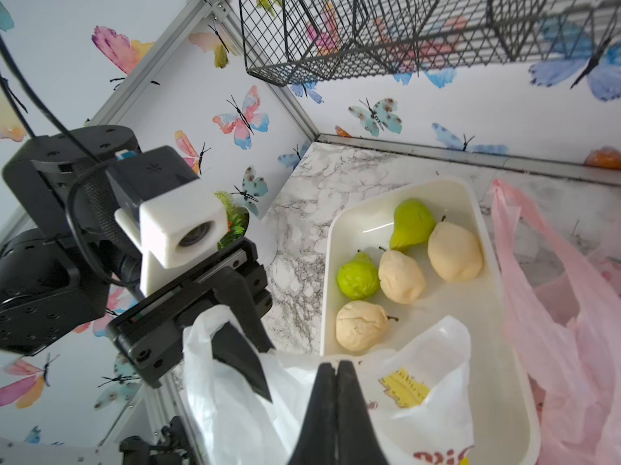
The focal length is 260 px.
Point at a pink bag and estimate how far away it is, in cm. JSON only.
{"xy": [602, 331], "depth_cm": 19.0}
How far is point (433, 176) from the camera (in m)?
0.508
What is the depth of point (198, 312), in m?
0.154
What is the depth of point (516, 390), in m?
0.308
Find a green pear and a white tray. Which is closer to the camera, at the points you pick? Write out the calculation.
Green pear: pixel (413, 220), depth: about 41.8 cm
White tray: pixel (503, 409), depth: about 30.6 cm
Comparison: 30.6 < 41.8
Closer: white tray
